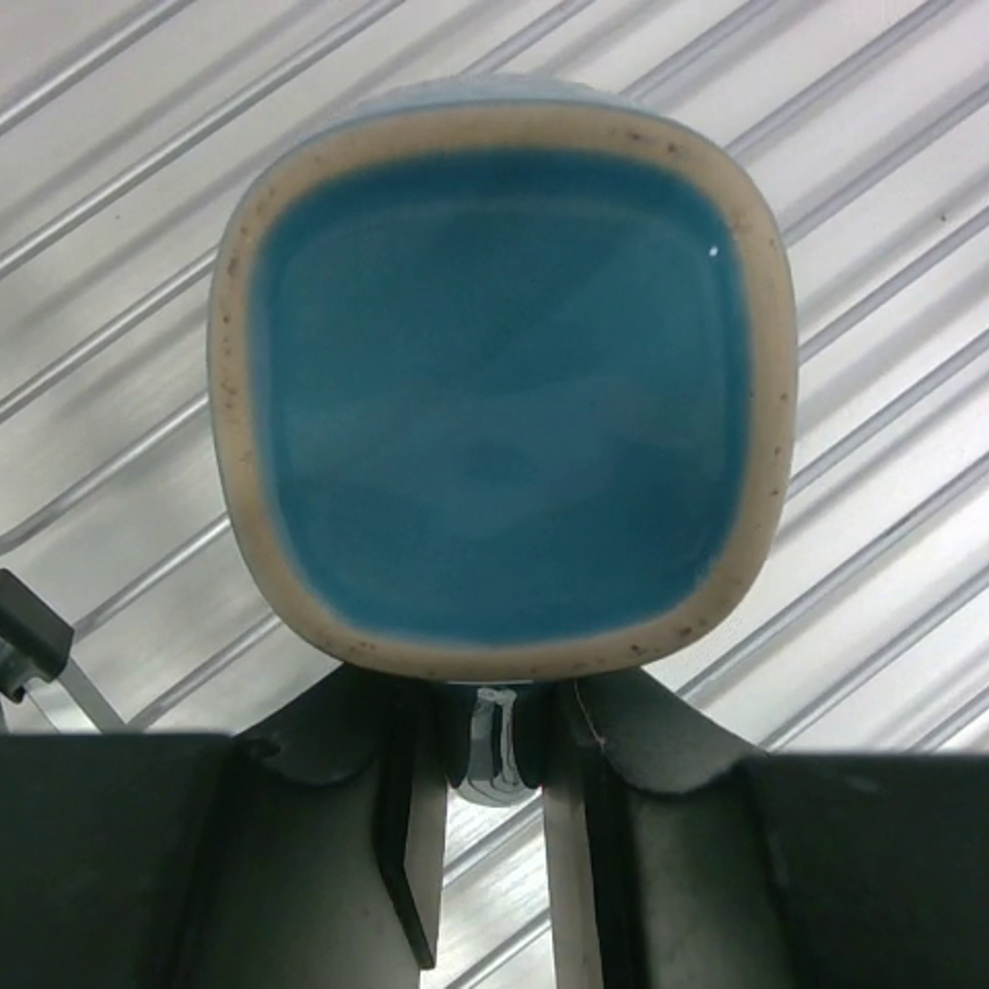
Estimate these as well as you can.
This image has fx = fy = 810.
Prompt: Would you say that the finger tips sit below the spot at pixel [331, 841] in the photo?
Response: No

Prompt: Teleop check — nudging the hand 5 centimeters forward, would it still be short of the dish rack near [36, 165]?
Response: Yes

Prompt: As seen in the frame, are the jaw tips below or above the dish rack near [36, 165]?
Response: Below

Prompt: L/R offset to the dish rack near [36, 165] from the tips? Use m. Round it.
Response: 0.12 meters to the left

